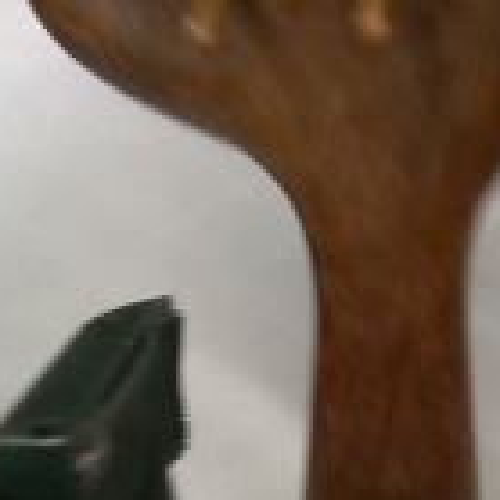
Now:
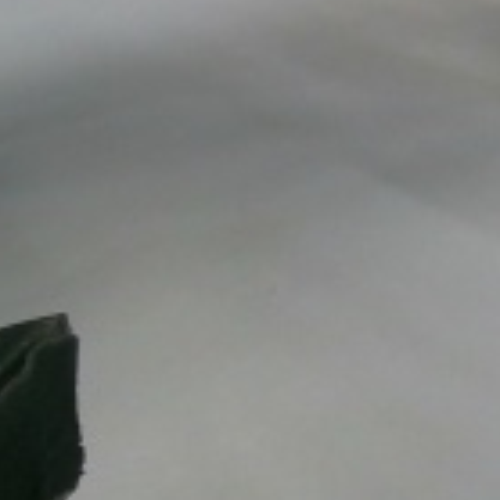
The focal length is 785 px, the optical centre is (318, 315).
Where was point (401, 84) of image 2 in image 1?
hidden
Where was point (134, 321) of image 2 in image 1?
hidden
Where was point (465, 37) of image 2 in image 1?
hidden
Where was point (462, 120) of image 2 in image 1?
hidden
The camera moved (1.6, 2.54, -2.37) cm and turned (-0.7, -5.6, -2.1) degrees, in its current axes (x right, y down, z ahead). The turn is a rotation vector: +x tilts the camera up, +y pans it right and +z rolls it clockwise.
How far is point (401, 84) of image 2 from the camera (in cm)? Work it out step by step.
In image 1: hidden, so can't triangulate
Estimated depth: about 35.2 cm
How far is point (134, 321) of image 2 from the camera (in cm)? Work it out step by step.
In image 1: hidden, so can't triangulate
Estimated depth: about 25.5 cm
